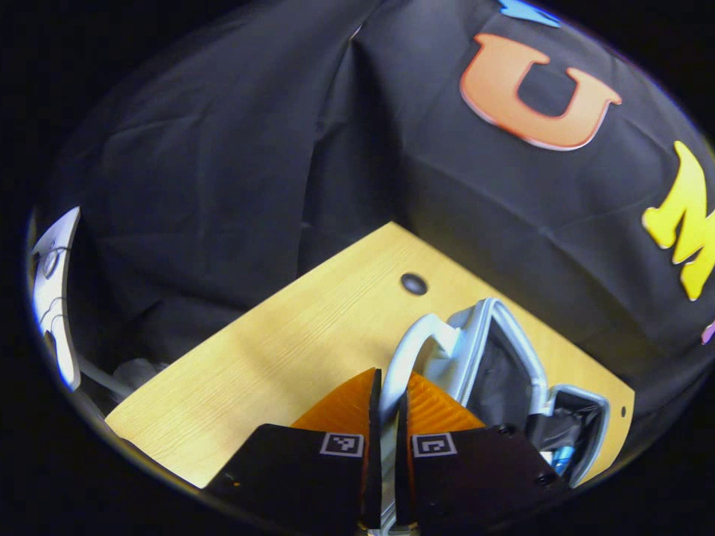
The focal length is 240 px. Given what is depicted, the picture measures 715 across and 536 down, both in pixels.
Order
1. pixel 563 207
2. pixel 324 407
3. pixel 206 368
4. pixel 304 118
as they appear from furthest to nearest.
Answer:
pixel 304 118 > pixel 563 207 > pixel 206 368 > pixel 324 407

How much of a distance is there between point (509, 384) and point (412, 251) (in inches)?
12.47

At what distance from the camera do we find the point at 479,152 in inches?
12.25

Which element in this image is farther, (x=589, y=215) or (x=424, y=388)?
(x=589, y=215)

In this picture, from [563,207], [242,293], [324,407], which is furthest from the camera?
[242,293]

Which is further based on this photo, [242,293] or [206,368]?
[242,293]

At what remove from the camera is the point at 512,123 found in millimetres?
247

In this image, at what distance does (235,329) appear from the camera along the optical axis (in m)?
0.26

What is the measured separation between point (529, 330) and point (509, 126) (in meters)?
0.44

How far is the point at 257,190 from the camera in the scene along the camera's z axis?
1.302ft

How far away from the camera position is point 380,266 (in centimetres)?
39.7

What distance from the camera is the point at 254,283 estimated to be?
0.56 meters

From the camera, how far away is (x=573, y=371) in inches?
11.98

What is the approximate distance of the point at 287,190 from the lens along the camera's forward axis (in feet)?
1.41

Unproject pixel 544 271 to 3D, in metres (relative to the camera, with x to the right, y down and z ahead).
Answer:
(0.350, 0.006, 0.342)

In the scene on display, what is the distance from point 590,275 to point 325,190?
58.1cm

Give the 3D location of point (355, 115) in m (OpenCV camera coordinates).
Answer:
(-0.017, -0.326, 0.357)

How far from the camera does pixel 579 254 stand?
0.28m

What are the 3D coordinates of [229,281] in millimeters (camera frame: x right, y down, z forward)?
(-322, 37, 524)

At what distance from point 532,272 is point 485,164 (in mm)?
246

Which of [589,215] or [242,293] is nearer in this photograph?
[589,215]

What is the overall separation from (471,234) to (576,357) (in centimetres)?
43.7

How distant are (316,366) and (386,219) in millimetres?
369
